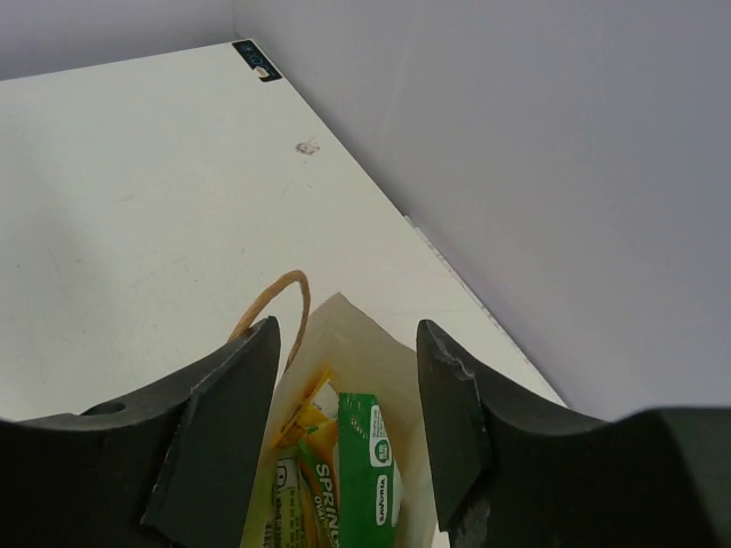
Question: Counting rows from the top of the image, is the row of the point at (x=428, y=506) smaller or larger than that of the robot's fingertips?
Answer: Larger.

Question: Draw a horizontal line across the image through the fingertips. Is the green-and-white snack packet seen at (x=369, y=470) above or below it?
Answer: Below.

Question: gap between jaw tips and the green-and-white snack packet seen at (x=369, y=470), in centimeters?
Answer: 9.4 centimeters.

